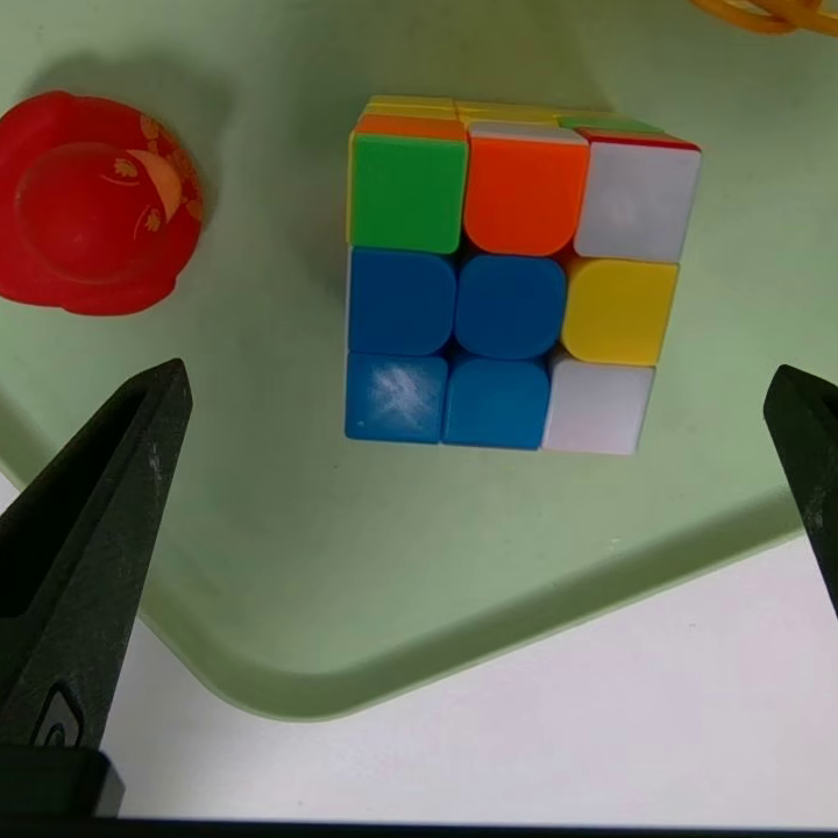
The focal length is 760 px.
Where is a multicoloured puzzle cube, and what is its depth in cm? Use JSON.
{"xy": [520, 201], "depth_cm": 12.0}
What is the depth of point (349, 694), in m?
0.24
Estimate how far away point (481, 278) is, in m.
0.13
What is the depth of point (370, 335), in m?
0.13
